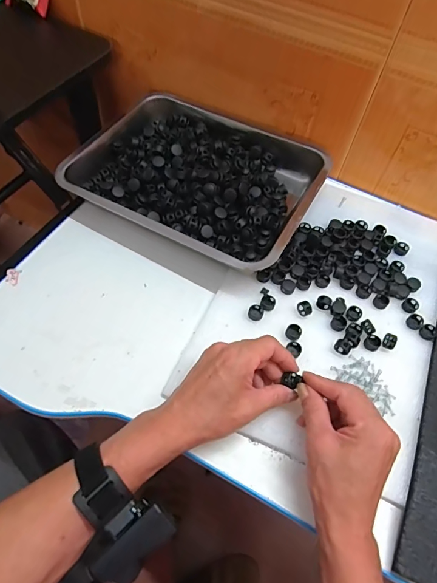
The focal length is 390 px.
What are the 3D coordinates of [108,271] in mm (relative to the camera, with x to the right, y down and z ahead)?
(-137, -25, 485)

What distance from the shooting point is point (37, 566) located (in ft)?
0.920

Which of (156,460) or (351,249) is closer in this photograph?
(156,460)

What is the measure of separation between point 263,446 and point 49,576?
8.04 inches

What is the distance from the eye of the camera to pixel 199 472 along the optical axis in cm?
94.5

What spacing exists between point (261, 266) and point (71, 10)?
0.512 metres

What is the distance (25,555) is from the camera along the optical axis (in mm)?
277

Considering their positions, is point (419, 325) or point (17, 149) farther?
point (17, 149)

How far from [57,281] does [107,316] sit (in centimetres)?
7.8

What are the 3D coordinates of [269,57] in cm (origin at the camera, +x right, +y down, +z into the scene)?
(6.7, -30.6, 51.2)

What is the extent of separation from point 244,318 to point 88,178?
29.4 centimetres

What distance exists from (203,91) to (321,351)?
42.4 centimetres

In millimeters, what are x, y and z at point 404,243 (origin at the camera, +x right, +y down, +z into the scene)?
(244, -62, 513)

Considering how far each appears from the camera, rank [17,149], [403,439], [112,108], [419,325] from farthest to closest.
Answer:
[112,108] > [17,149] > [419,325] > [403,439]

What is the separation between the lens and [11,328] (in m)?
0.442

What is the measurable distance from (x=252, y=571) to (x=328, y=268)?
0.692m

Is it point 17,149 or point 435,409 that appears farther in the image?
point 17,149

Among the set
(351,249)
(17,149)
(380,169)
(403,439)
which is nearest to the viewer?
(403,439)

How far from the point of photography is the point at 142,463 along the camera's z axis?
1.056ft

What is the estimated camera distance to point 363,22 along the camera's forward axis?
0.431 meters

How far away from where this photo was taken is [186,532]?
877 millimetres

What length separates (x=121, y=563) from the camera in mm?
314

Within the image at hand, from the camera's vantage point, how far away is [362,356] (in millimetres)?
430
